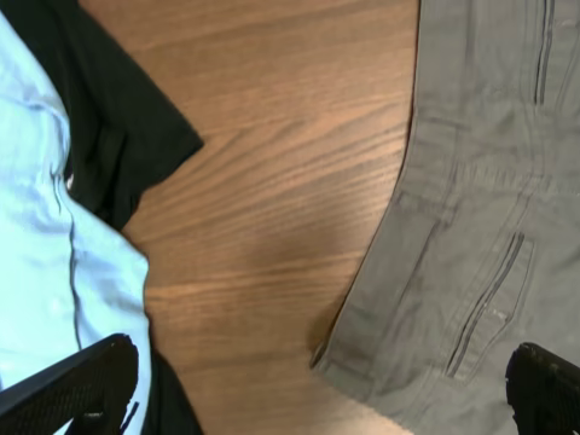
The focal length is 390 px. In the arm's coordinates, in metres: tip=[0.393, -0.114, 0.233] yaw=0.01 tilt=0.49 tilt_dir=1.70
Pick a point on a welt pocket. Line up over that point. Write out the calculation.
Welt pocket: pixel (491, 315)
Going straight down, the gripper lands at: (341, 267)
Error right in the picture ≈ 0.125 m
Error up in the picture ≈ -0.038 m
Picture right, in the arm's axes = (cos(yaw), sin(yaw)) = (cos(0.01), sin(0.01)) = (1.000, 0.010)
Picture up, in the arm's axes = (-sin(yaw), cos(yaw)) = (-0.010, 1.000)
Move = error right × picture right + error up × picture up = 0.125 × (1.000, 0.010) + (-0.038) × (-0.010, 1.000) = (0.125, -0.037) m
Goal = tip + move = (0.393, -0.114) + (0.125, -0.037) = (0.518, -0.151) m
Length of the move = √(0.125² + (-0.037)²) = 0.130 m
Lined up already (within 0.02 m)? 0.130 ≥ 0.02, so no
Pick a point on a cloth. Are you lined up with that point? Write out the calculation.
Cloth: pixel (539, 247)
Going straight down, the gripper lands at: (341, 267)
Error right in the picture ≈ 0.163 m
Error up in the picture ≈ 0.019 m
Picture right, in the arm's axes = (cos(yaw), sin(yaw)) = (cos(0.01), sin(0.01)) = (1.000, 0.010)
Picture up, in the arm's axes = (-sin(yaw), cos(yaw)) = (-0.010, 1.000)
Move = error right × picture right + error up × picture up = 0.163 × (1.000, 0.010) + 0.019 × (-0.010, 1.000) = (0.163, 0.021) m
Goal = tip + move = (0.393, -0.114) + (0.163, 0.021) = (0.556, -0.093) m
Length of the move = √(0.163² + 0.021²) = 0.164 m
Lined up (within 0.02 m)? 0.164 ≥ 0.02, so no
